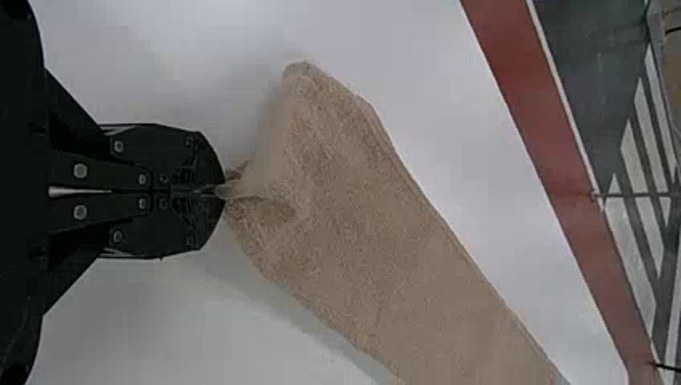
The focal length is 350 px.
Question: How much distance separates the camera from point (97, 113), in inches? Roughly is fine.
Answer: 8 inches

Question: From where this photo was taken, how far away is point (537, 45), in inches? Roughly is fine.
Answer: 100 inches

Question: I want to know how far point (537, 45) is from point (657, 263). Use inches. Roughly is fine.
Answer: 150 inches

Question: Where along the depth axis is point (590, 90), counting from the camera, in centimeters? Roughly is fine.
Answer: 320 centimeters

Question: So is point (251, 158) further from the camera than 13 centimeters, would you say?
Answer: yes

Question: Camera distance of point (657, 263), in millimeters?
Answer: 4422 millimeters

